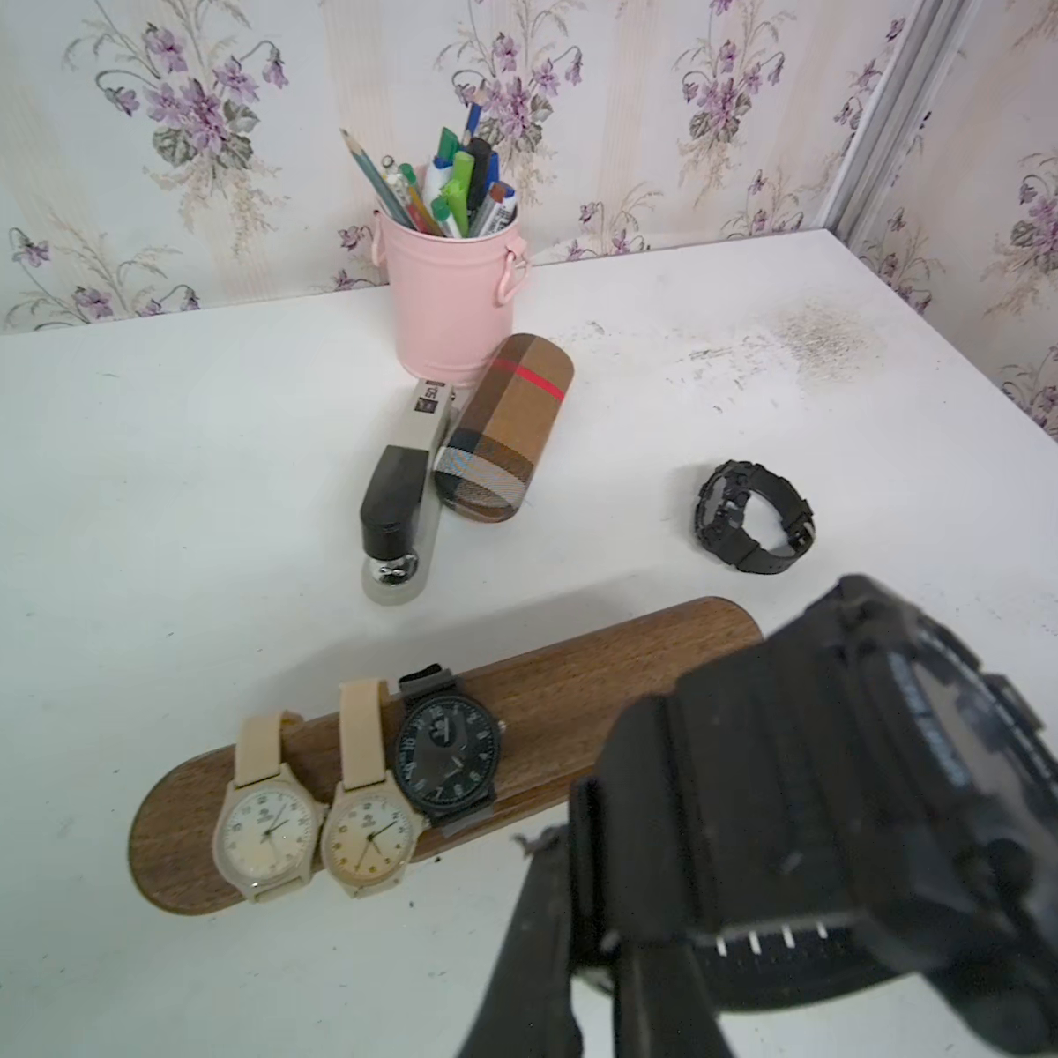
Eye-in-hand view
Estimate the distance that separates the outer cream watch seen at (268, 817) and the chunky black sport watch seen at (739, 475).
Roughly 297 millimeters in a straight line.
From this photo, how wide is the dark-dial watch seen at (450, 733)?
Roughly 38 millimeters.
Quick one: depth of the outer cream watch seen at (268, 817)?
201 millimeters, roughly.
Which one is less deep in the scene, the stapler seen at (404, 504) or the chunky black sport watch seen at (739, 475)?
That's the stapler.
